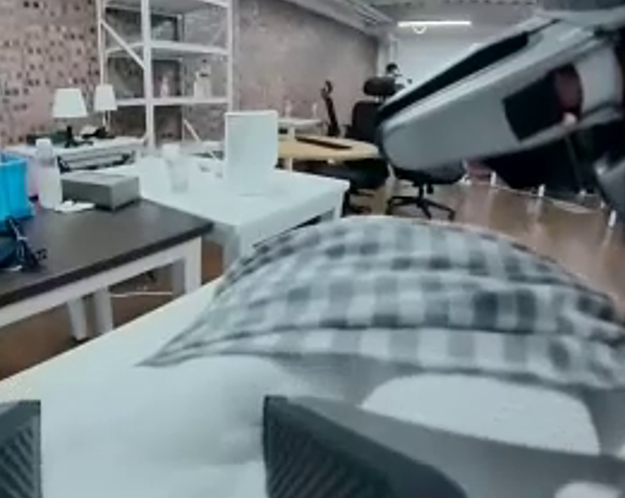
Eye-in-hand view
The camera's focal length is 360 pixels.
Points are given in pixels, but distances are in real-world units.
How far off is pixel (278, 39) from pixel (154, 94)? 2.235 metres
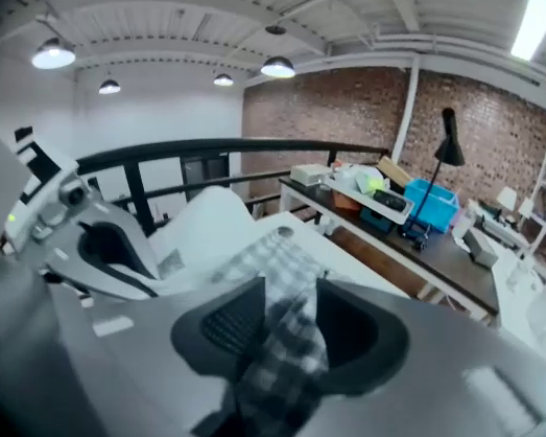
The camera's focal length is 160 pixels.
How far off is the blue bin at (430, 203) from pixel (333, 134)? 2.800 metres
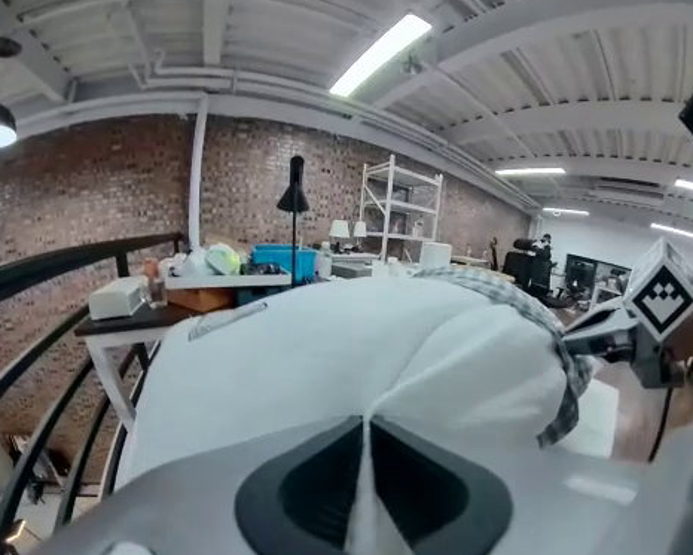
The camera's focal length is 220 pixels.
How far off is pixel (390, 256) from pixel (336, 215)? 1.114 metres
